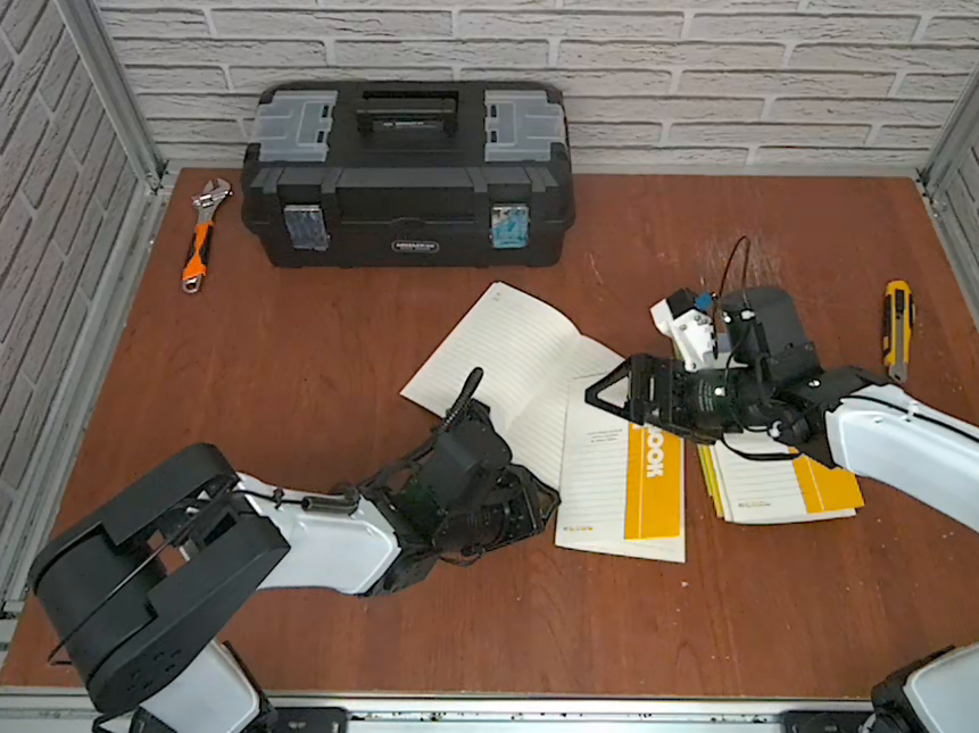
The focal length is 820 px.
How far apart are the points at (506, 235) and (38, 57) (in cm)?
59.5
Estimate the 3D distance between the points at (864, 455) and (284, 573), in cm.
42.3
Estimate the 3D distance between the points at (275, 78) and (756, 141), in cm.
70.9
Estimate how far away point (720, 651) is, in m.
0.817
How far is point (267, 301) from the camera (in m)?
1.089
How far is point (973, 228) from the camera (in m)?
1.186
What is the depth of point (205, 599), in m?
0.453
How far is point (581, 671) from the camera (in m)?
0.806
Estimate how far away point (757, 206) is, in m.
1.193
